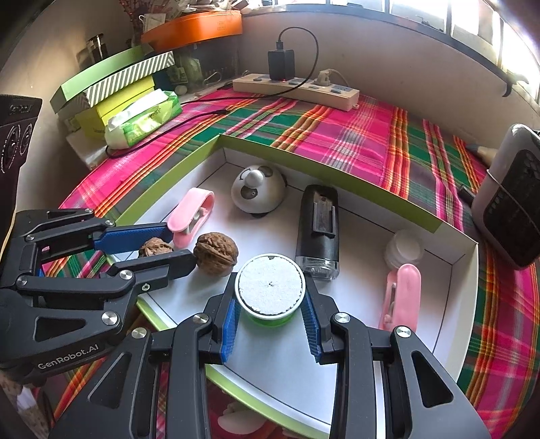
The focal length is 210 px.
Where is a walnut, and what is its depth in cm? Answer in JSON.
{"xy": [216, 252], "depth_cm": 12.0}
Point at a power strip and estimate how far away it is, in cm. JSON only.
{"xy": [336, 96], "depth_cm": 28.0}
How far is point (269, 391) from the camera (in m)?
0.09
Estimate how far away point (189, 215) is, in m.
0.14
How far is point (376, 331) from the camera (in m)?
0.07
